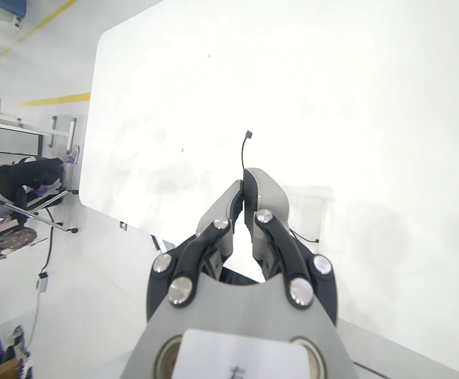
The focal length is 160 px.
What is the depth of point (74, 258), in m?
2.017
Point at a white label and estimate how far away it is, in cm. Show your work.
Position in the image: (206, 354)
Endpoints: (178, 354), (307, 354)
Apparent span = 307 - 178 = 129 px
True span ~ 3.5 cm
Depth = focal length * true span / apparent span = 160 * 3.5 / 129 = 4.3 cm
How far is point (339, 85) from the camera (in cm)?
22.5
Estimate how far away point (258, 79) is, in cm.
28.0
